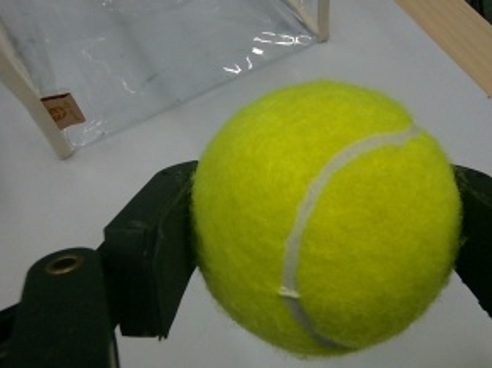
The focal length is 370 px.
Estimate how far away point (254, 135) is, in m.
0.076
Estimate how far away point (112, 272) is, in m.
0.068
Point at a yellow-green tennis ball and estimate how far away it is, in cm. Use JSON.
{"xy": [328, 205], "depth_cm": 6.9}
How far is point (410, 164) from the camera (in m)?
0.075
